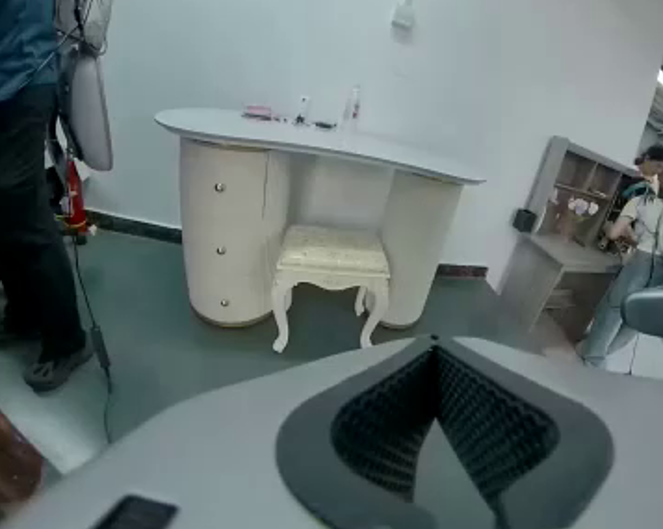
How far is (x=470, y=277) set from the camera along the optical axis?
1666 mm

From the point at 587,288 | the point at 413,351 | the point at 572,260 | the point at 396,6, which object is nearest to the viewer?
the point at 413,351

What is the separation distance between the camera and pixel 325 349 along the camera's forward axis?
3.735 ft

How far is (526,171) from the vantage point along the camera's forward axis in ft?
4.12

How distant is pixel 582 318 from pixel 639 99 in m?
1.70

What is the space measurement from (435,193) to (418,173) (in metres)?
0.13

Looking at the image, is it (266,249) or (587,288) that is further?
(587,288)

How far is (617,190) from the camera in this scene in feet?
3.81

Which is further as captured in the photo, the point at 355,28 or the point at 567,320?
the point at 567,320

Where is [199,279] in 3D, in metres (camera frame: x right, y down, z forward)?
(-0.476, 0.063, 1.058)

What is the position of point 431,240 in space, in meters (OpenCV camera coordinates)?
(0.374, -0.085, 1.017)

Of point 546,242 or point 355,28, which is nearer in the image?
point 355,28

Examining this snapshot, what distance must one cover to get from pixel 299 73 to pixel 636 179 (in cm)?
213.7

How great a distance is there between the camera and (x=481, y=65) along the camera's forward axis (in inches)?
38.55

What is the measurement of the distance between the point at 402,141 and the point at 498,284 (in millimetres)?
1174

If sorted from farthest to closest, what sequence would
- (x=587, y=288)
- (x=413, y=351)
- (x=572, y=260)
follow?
(x=587, y=288) > (x=572, y=260) > (x=413, y=351)

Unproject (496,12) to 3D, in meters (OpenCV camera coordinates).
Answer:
(0.702, -1.200, 0.823)

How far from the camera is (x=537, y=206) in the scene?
4.203 feet

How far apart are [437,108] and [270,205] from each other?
882mm

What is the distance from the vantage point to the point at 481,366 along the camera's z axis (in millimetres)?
84

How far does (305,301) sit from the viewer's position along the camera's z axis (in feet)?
4.43

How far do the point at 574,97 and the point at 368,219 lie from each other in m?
1.42

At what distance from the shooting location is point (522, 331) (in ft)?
4.34
